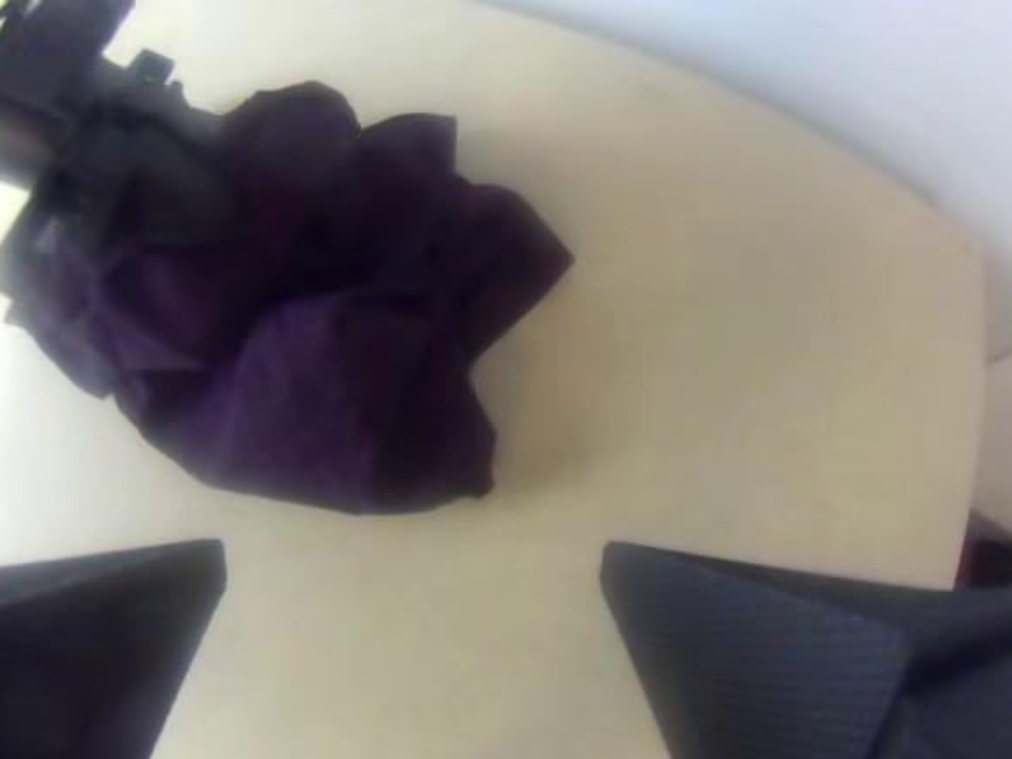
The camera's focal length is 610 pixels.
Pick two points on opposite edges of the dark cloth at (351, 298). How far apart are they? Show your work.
Actual size ≈ 21.3 cm
Endpoints: (172, 457), (479, 185)
Size in the image = √((479 − 172)² + (457 − 185)²) = 410 px
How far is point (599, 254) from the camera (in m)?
0.335
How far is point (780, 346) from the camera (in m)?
0.314
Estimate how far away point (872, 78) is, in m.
0.357
